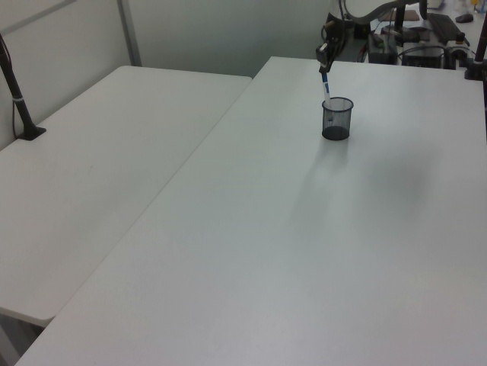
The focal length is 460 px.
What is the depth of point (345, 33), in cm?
120.5
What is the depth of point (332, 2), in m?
1.165
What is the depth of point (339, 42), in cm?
125.9
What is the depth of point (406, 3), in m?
0.965
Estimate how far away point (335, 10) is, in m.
1.163
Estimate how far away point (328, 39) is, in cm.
122.6
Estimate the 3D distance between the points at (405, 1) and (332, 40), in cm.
28.0
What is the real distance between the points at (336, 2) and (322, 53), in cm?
13.3
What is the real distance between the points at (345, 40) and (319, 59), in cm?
9.6
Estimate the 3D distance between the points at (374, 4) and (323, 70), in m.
0.323
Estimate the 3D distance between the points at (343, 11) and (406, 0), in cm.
21.6
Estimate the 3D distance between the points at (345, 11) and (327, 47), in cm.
11.8
